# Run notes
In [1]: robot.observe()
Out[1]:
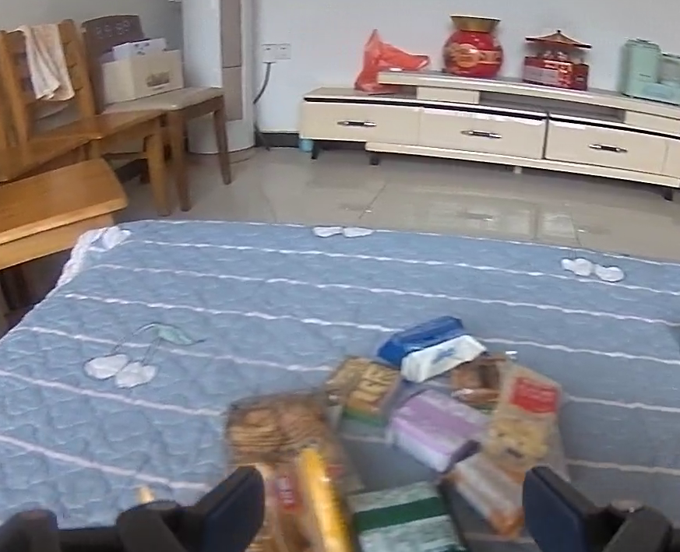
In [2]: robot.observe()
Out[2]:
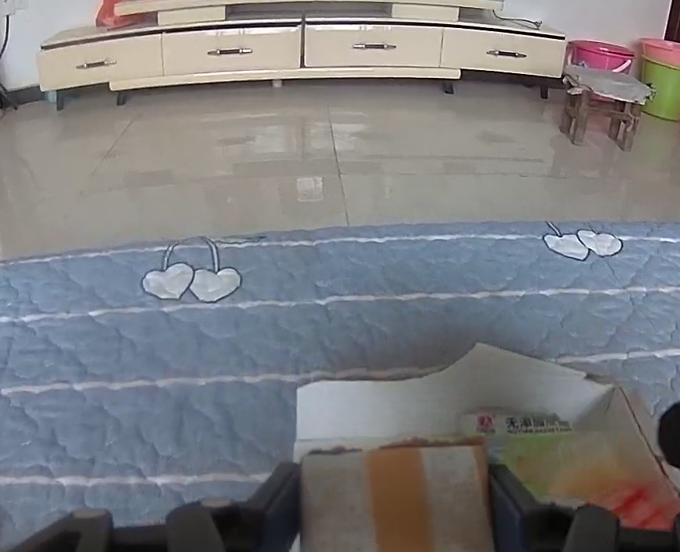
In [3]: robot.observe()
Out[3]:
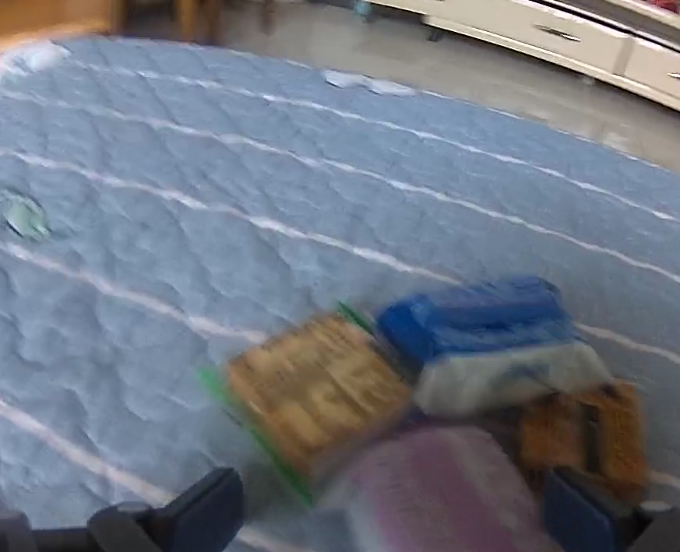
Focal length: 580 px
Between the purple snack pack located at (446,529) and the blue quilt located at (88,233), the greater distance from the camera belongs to the blue quilt.
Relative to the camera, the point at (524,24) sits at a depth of 81.6 inches.
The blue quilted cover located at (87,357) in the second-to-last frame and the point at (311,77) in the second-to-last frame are 89.7 inches apart.
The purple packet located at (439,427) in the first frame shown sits 12.4 inches from the camera.
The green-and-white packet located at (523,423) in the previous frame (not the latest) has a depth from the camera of 9.8 inches.
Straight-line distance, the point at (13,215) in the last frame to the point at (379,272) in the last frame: 6.7 inches.
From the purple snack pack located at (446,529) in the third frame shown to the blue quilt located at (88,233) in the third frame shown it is 7.4 inches.
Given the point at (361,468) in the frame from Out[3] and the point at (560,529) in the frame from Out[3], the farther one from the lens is the point at (361,468) in the frame from Out[3].
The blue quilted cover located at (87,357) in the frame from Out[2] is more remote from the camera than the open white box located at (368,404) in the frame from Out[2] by 2.1 inches.
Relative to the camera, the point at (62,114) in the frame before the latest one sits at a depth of 88.6 inches.
